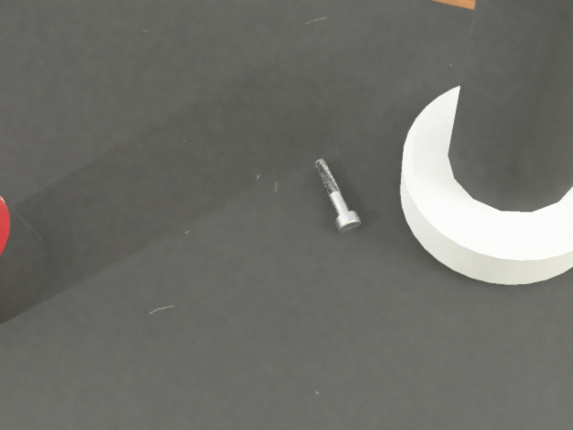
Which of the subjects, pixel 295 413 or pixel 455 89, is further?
pixel 455 89

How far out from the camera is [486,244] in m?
0.271

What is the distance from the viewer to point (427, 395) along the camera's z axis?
0.279 meters

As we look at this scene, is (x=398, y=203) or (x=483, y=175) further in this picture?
(x=398, y=203)

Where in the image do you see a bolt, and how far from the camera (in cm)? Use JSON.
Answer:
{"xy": [345, 216], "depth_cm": 31.1}

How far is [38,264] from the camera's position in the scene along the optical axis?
321 mm

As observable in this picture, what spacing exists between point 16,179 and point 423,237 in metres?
0.220

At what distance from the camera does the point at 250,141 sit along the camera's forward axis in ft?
1.153

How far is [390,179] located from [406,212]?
0.026 m

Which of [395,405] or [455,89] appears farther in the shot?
[455,89]

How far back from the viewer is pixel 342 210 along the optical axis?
31.6 centimetres

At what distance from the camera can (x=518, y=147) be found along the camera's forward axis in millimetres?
236

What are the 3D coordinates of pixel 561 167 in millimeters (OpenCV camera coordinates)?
(104, -18, 247)

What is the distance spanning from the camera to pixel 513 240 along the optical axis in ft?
0.886

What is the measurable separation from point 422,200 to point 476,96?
6.4cm

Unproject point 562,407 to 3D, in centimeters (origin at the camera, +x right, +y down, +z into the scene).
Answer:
(11.4, 7.9, 27.1)

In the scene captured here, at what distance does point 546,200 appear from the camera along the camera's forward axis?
269mm

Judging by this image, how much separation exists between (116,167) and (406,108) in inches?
6.26
